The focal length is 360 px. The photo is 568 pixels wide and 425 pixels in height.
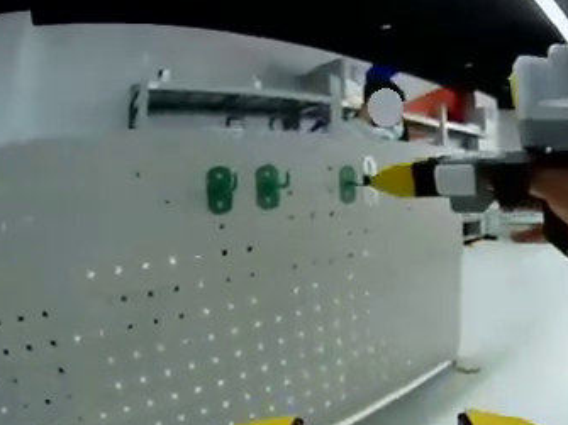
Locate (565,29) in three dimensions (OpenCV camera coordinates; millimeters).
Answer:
(2393, -1811, 2234)

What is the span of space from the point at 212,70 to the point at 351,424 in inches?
116.25

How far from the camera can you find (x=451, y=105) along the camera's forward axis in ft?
14.091

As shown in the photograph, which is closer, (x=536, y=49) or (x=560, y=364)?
(x=560, y=364)

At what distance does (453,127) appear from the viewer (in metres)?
3.662

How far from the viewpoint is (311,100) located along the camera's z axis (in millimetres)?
2762

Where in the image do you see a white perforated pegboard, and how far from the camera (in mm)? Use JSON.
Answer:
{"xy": [167, 325], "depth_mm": 311}

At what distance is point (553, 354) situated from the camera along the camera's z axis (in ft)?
1.553

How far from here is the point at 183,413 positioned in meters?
0.313

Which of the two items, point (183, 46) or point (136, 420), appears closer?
point (136, 420)

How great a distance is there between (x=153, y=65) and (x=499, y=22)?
3.213 meters

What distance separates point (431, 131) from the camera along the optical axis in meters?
3.782

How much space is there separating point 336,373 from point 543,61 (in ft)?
1.297

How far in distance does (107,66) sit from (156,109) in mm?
580

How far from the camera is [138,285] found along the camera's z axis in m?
0.299

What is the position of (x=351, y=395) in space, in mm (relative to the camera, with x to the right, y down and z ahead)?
(80, 238, 422)

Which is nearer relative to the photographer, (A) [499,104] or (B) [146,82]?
(B) [146,82]

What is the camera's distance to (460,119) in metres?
4.356
